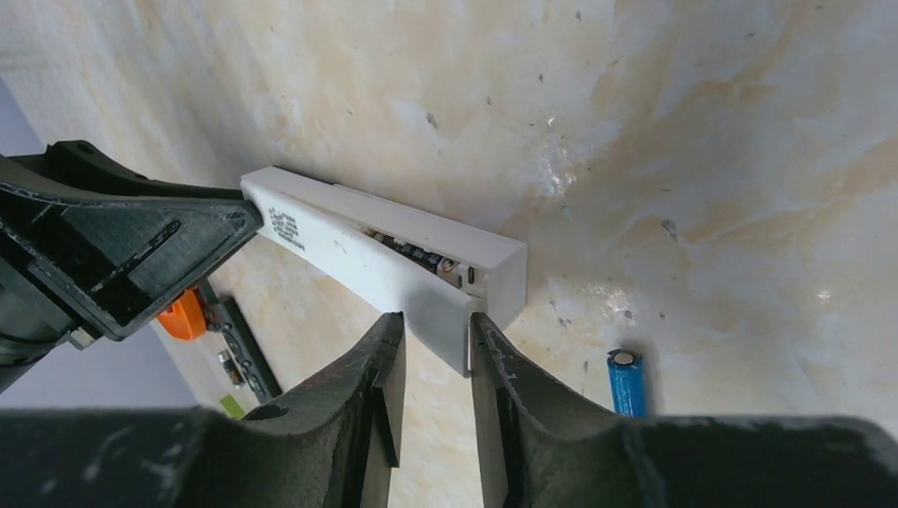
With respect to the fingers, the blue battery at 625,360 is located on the right.
